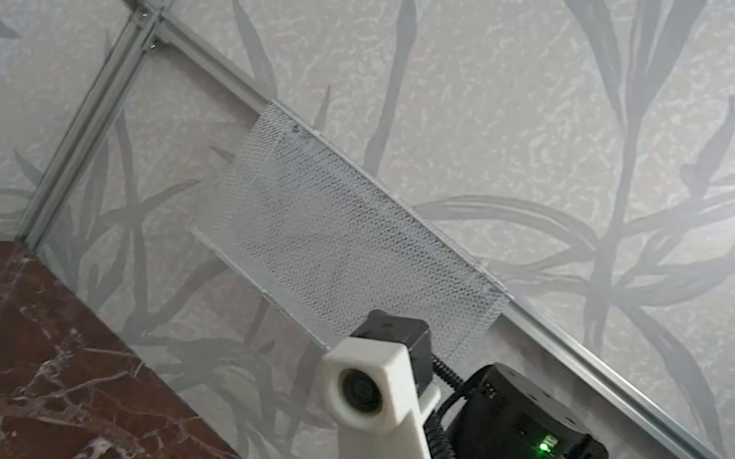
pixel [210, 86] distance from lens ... 74.3 cm
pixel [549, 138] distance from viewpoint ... 68.3 cm
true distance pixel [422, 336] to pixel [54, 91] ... 68.4 cm
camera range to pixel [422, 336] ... 21.9 cm
